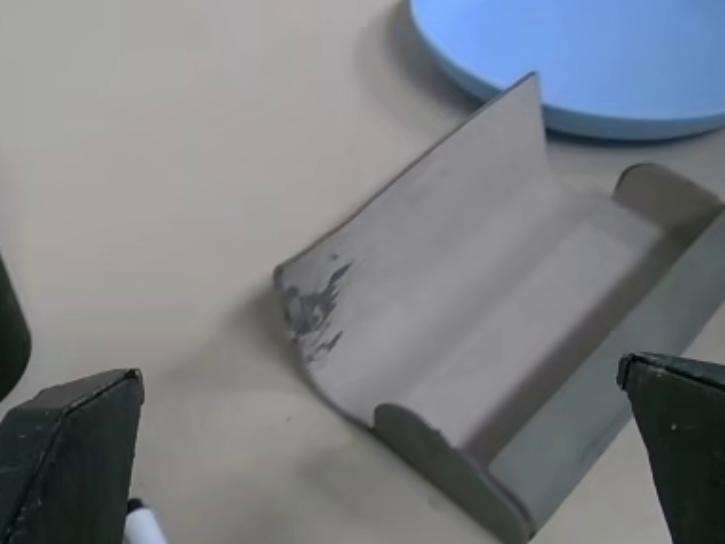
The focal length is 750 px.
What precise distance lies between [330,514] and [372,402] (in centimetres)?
3.8

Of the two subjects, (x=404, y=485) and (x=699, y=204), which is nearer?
(x=404, y=485)

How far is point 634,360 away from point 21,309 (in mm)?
200

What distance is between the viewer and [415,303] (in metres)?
0.259

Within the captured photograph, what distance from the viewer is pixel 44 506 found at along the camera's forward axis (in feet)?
0.214

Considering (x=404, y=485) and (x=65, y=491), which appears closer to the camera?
(x=65, y=491)

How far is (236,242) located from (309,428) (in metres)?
0.083

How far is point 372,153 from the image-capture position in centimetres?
32.1

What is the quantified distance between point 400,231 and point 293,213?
5.4 centimetres

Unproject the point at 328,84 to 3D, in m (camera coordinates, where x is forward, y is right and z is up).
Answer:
(0.354, -0.016, 0.087)

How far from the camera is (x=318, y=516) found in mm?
211

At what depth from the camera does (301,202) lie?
29.6 centimetres

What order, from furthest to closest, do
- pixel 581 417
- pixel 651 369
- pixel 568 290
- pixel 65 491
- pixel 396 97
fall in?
1. pixel 396 97
2. pixel 568 290
3. pixel 581 417
4. pixel 651 369
5. pixel 65 491

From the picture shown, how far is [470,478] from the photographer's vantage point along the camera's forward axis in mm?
202

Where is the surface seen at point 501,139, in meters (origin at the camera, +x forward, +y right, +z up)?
(0.286, 0.051, 0.049)

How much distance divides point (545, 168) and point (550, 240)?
0.119ft

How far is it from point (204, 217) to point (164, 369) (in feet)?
0.236

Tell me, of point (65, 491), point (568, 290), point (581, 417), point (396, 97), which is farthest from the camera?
point (396, 97)

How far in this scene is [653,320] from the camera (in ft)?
0.788

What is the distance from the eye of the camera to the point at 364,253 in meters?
0.246

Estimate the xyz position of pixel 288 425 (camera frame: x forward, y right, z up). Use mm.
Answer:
(230, -23, -48)

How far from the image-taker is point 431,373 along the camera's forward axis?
243mm

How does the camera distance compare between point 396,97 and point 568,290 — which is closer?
point 568,290
